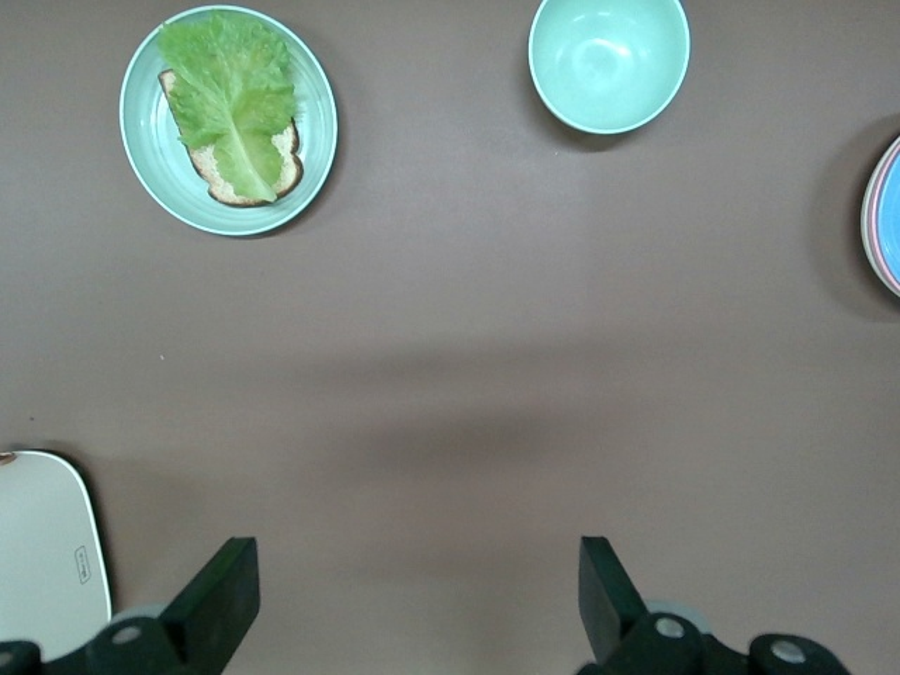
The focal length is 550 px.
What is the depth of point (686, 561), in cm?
59.1
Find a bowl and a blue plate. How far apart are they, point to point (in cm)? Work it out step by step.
Bowl: at (608, 59), depth ≈ 49.8 cm
Blue plate: at (158, 155), depth ≈ 51.5 cm
Offset across the image ≈ 43.2 cm
Depth offset = 51.5 − 49.8 = 1.7 cm
Distance = √(offset across the image² + depth offset²) = √(43.2² + 1.7²) = 43.2 cm
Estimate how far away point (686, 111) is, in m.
0.513
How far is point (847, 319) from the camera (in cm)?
54.4
